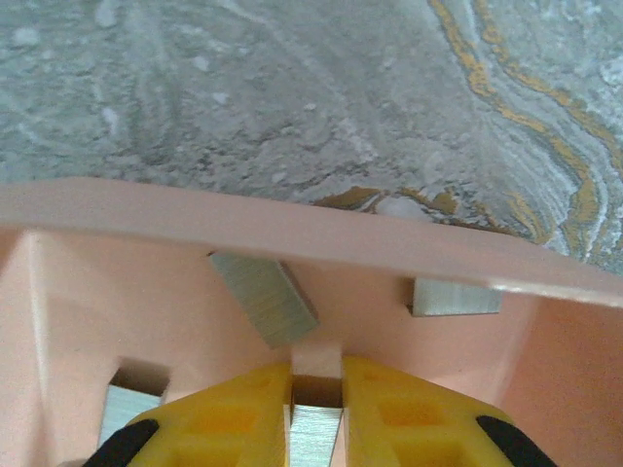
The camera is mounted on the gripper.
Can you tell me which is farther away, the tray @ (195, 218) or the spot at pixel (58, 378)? spot at pixel (58, 378)
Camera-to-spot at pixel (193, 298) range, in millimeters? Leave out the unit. 87
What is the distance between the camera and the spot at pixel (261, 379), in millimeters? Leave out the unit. 80
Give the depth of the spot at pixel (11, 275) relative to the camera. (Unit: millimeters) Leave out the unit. 78
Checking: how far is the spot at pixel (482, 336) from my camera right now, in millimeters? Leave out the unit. 91
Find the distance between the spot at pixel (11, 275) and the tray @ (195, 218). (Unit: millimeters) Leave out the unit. 50
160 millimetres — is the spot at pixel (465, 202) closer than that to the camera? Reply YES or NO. YES
